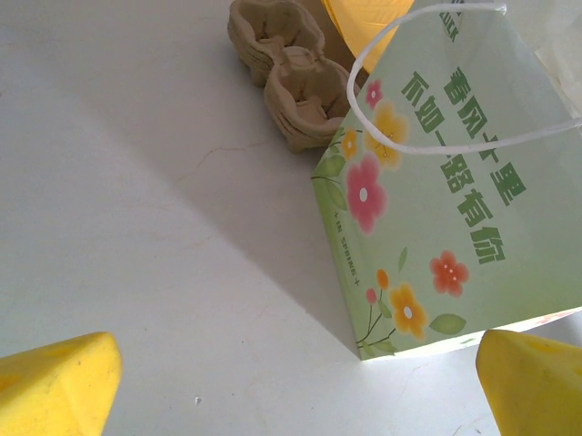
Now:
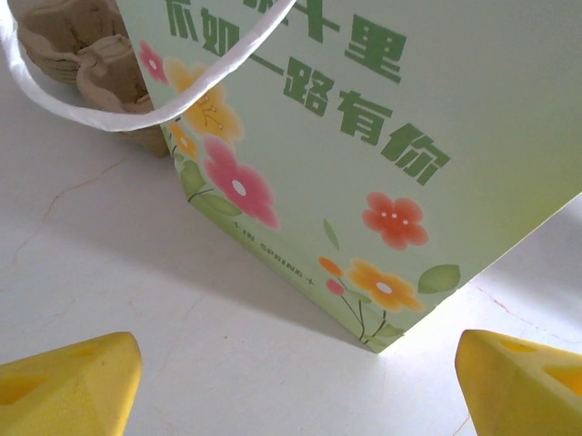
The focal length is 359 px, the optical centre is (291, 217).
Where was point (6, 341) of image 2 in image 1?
[157, 248]
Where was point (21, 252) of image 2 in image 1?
[178, 185]
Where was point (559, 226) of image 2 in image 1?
[561, 337]
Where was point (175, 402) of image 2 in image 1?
[262, 343]
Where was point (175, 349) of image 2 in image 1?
[271, 306]
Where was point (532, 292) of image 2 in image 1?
hidden
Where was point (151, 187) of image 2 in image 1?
[281, 175]
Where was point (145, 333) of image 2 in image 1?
[253, 286]
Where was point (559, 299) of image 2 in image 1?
hidden
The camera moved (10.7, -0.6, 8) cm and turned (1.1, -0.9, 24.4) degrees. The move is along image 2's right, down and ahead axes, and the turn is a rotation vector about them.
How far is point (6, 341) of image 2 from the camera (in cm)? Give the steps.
In image 1: (157, 248)
Lens distortion: small
Without the rotation = (157, 248) rotated by (-1.1, 0.9, -24.4) degrees = (189, 306)
Shift in x = 189 - 6 = 183 px
Pixels from centre = 189 - 291 = -102 px
Depth = (focal length * move right - pixels from centre * move ahead) / shift = (359 * 10.7 - (-102) * 8) / 183 = (3841.3 - (-816)) / 183 = 4657.3 / 183 = 25.4 cm
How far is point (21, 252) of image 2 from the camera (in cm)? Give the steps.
In image 1: (178, 185)
Lens distortion: small
Without the rotation = (178, 185) rotated by (-1.1, 0.9, -24.4) degrees = (182, 240)
Shift in x = 182 - 21 = 161 px
Pixels from centre = 182 - 291 = -109 px
Depth = (focal length * move right - pixels from centre * move ahead) / shift = (359 * 10.7 - (-109) * 8) / 161 = (3841.3 - (-872)) / 161 = 4713.3 / 161 = 29.3 cm
